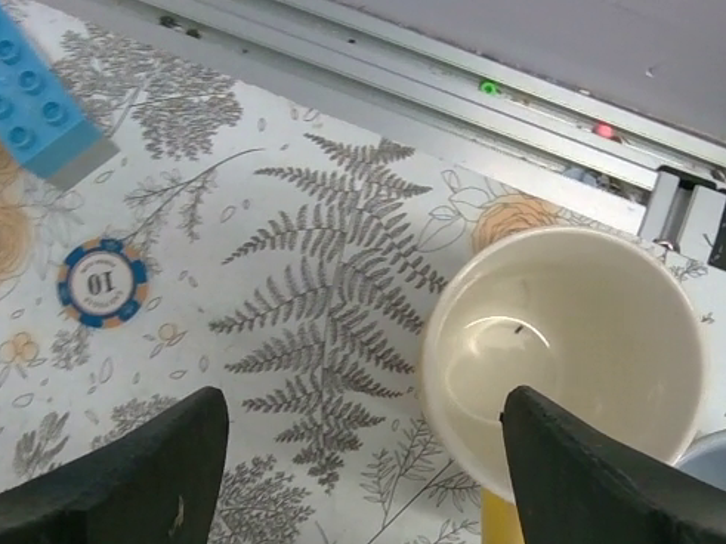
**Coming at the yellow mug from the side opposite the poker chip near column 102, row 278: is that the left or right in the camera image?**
right

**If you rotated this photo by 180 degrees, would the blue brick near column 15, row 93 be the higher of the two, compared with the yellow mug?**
no

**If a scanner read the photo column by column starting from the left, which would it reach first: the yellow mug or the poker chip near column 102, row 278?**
the poker chip

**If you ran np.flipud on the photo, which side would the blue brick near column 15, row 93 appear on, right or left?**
left

